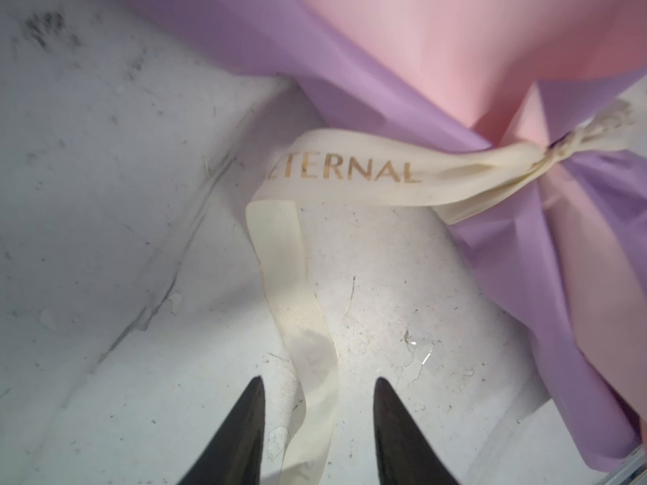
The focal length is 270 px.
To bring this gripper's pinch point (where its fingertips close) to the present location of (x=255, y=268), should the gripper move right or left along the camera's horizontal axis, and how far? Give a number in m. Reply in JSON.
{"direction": "left", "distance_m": 0.035}

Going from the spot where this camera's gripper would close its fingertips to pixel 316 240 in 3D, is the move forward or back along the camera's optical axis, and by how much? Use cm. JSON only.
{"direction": "forward", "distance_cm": 5.8}

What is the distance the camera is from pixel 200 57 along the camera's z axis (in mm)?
132

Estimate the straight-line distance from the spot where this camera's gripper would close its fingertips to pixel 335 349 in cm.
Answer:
6.7

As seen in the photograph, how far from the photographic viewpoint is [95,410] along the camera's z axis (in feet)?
0.447

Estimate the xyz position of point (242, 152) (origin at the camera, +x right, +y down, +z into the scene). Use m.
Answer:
(-0.042, -0.043, 0.140)

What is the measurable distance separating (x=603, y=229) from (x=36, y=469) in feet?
0.858

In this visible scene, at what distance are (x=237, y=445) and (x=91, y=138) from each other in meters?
0.139

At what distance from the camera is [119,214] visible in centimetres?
13.1

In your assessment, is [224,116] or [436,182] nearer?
[436,182]

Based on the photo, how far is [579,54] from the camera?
0.077m

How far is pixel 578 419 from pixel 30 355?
273 millimetres

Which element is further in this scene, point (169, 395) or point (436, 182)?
point (169, 395)

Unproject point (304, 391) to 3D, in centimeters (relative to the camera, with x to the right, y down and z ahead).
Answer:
(-1.1, 8.0, 15.9)

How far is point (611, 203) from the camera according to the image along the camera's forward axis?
0.344 feet

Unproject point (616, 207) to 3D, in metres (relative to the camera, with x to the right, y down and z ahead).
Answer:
(0.113, -0.013, 0.106)

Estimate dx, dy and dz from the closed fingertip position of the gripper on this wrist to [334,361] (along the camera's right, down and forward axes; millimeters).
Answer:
(8, 16, 66)

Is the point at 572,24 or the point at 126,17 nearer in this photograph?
the point at 572,24

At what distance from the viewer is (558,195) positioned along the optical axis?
3.96 inches

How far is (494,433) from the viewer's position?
0.191 meters

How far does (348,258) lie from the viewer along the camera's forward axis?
0.157 metres

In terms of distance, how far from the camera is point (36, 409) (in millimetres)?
131

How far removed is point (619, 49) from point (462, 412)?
190mm

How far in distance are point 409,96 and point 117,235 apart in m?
0.140

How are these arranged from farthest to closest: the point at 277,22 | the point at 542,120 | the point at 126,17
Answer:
1. the point at 126,17
2. the point at 542,120
3. the point at 277,22

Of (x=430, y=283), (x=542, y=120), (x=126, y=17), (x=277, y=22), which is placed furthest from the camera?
(x=430, y=283)

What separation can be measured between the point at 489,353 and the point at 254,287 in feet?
0.522
